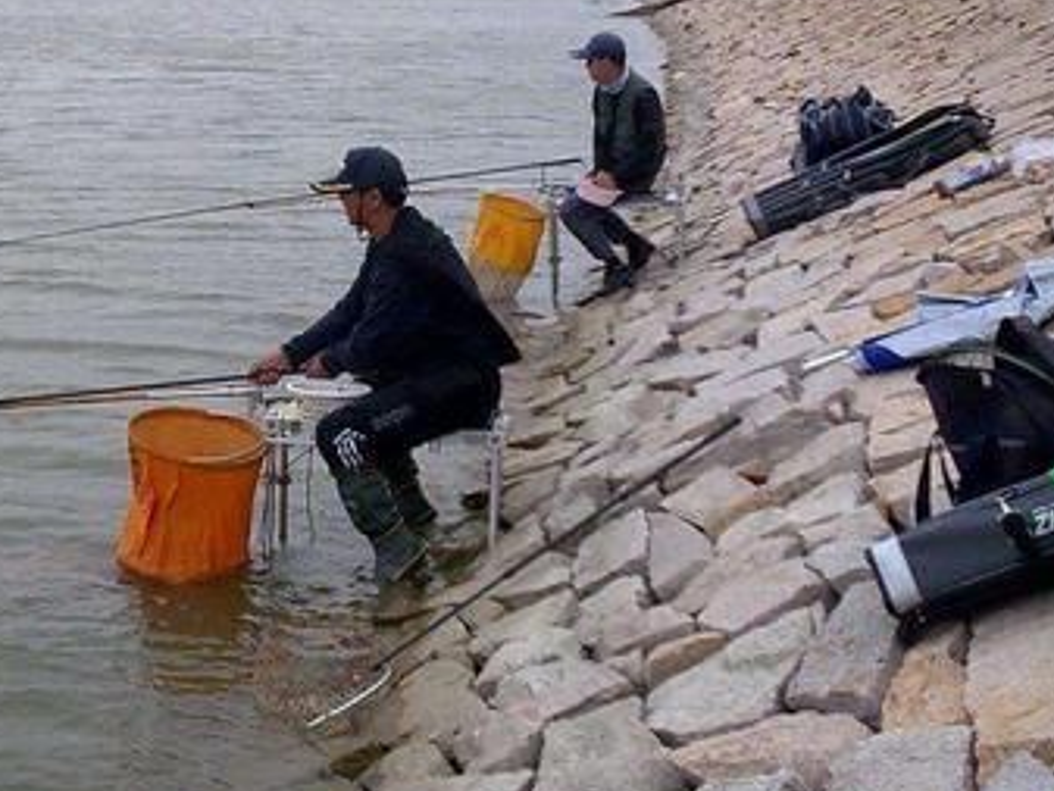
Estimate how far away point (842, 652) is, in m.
3.982
